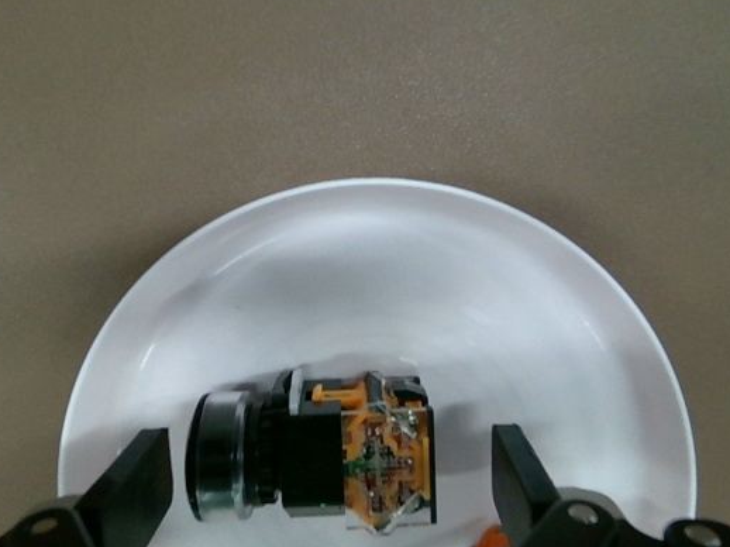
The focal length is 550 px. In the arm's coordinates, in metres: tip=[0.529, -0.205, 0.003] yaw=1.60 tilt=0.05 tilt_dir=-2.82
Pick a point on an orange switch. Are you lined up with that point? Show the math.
Orange switch: at (314, 460)
Where the gripper would land: (330, 436)
Error right in the picture ≈ -0.003 m
Error up in the picture ≈ 0.002 m
Picture right, in the arm's axes = (cos(yaw), sin(yaw)) = (cos(1.60), sin(1.60)) = (-0.029, 1.000)
Picture up, in the arm's axes = (-sin(yaw), cos(yaw)) = (-1.000, -0.029)
Move = error right · picture right + error up · picture up = -0.003 · (-0.029, 1.000) + 0.002 · (-1.000, -0.029) = (-0.002, -0.003) m
Target = tip + move = (0.529, -0.205) + (-0.002, -0.003) = (0.527, -0.208) m
Distance to move = √((-0.002)² + (-0.003)²) = 0.004 m
Lined up (within 0.02 m)? 0.004 < 0.02, so yes
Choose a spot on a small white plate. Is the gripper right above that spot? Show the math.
Small white plate: at (378, 269)
Where the gripper would land: (330, 436)
Error right in the picture ≈ 0.014 m
Error up in the picture ≈ 0.050 m
Picture right, in the arm's axes = (cos(yaw), sin(yaw)) = (cos(1.60), sin(1.60)) = (-0.029, 1.000)
Picture up, in the arm's axes = (-sin(yaw), cos(yaw)) = (-1.000, -0.029)
Move = error right · picture right + error up · picture up = 0.014 · (-0.029, 1.000) + 0.050 · (-1.000, -0.029) = (-0.050, 0.013) m
Target = tip + move = (0.529, -0.205) + (-0.050, 0.013) = (0.479, -0.192) m
Distance to move = √((-0.050)² + 0.013²) = 0.052 m
Lined up (within 0.02 m)? 0.052 ≥ 0.02, so no
